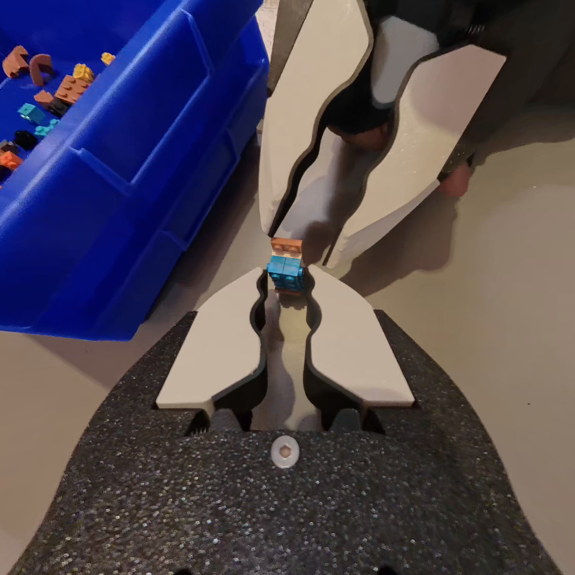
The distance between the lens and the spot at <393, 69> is 105 mm.
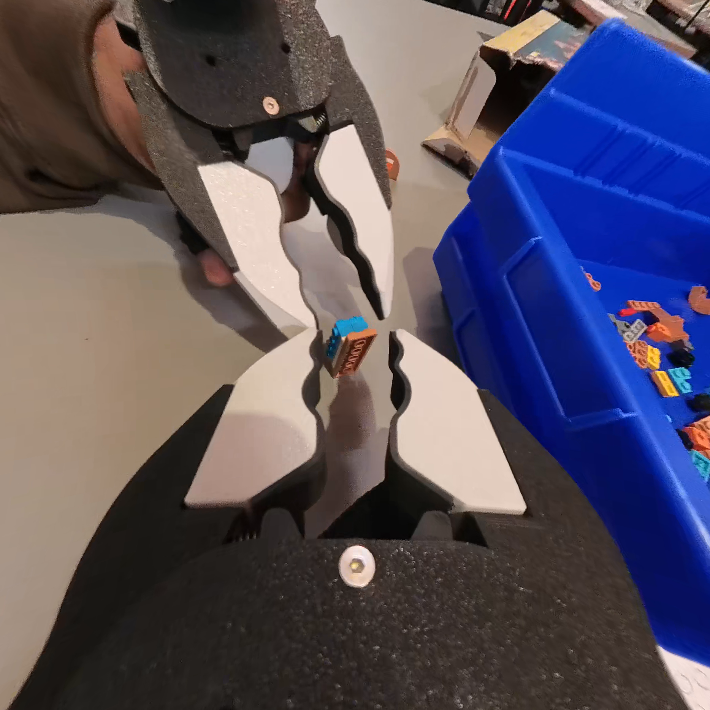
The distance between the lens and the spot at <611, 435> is 101 mm.
